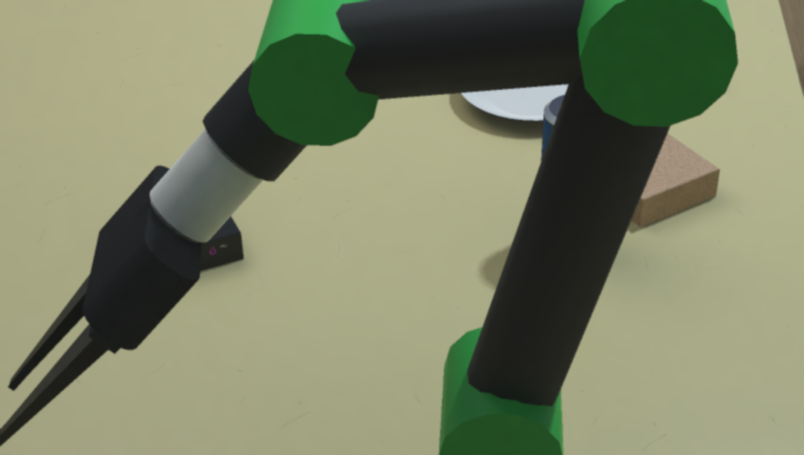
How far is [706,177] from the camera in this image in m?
1.20

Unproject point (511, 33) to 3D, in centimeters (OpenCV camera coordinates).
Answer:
(5.2, -9.1, 64.5)

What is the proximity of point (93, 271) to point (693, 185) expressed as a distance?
2.002 feet

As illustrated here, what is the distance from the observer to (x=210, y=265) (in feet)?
3.77

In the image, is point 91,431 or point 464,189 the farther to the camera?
point 464,189

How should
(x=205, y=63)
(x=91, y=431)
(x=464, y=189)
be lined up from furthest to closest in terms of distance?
(x=205, y=63), (x=464, y=189), (x=91, y=431)

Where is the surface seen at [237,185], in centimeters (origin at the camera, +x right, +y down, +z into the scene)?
(-9.0, -2.3, 74.8)

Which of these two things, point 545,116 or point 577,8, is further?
point 545,116

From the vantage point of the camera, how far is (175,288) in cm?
72.2

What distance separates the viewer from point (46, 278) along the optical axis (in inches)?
45.06

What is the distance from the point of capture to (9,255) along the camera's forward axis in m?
1.17

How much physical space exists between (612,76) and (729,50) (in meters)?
0.05

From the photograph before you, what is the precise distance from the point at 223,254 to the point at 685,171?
0.41 m

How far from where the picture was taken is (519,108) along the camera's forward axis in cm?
134.3

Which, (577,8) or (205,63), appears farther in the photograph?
(205,63)

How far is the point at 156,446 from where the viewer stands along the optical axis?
0.98m

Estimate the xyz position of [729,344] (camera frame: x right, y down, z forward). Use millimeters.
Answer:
(255, 91, 1065)

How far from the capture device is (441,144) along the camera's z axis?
4.267 ft

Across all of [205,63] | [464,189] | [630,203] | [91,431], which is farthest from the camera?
[205,63]

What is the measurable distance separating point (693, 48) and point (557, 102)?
1.659ft

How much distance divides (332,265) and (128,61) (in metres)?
0.42

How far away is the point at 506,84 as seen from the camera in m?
0.67

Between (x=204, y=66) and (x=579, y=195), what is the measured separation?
83.3 cm
